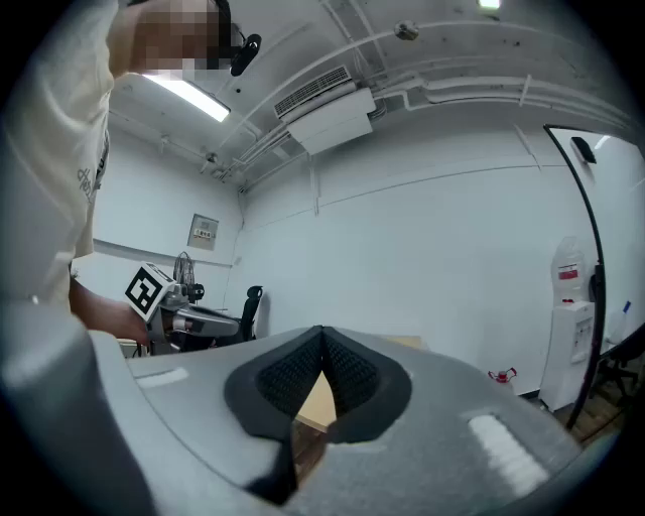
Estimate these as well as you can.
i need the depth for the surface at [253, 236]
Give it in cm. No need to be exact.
244 cm

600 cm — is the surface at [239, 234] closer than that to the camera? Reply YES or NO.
YES

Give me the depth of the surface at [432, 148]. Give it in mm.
1173 mm

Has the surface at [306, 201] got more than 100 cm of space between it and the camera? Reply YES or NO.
YES

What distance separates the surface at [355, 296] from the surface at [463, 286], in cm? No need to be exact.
90 cm

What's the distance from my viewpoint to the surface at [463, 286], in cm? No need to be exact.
91 cm

